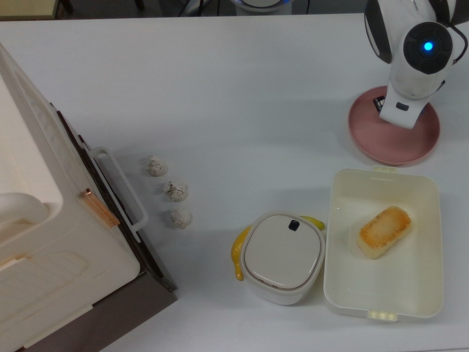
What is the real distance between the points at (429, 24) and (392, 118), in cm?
19.0
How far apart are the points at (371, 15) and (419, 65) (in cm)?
12.0
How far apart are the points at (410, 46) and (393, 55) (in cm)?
4.7
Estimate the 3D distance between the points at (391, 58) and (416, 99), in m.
0.097
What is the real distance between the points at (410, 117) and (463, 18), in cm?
17.6
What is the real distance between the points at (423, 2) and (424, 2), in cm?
0.1
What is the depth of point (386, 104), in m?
0.772
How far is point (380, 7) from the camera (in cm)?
66.8
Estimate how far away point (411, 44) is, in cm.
62.3
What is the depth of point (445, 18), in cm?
67.5
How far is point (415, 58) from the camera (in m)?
0.624
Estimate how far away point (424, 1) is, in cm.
65.7
